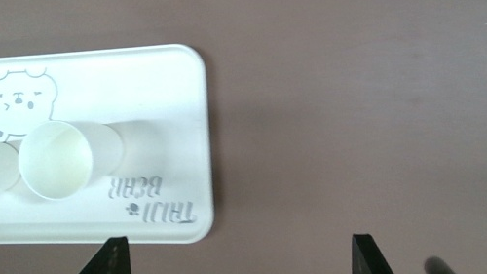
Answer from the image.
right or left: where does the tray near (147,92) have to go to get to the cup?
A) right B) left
B) left
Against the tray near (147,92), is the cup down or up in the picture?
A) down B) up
A) down
